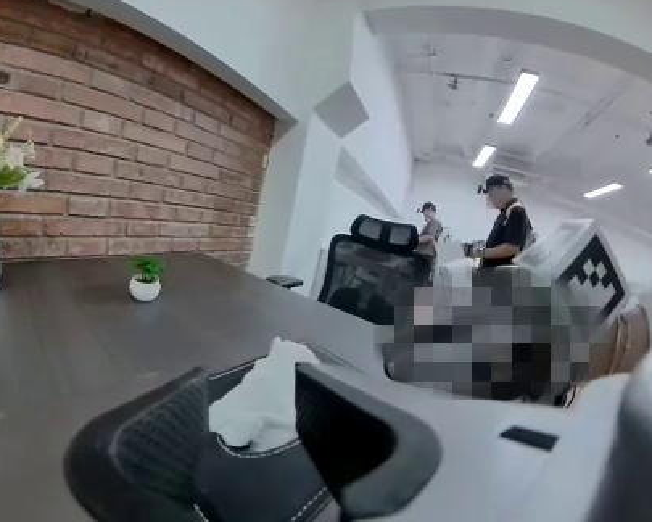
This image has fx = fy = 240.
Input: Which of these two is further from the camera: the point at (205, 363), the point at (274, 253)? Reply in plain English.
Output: Out of the point at (205, 363) and the point at (274, 253), the one further from the camera is the point at (274, 253).
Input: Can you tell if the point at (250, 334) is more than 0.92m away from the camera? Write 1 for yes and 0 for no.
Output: 0
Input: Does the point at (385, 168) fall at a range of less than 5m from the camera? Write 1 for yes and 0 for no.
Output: 1
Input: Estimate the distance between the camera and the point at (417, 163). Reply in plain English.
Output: The distance between the lens and the point at (417, 163) is 5.747m.
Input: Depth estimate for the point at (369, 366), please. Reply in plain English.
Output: In camera coordinates, the point at (369, 366) has a depth of 0.447m.
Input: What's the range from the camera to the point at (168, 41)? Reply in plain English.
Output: Along the camera's viewing axis, the point at (168, 41) is 0.432m out.
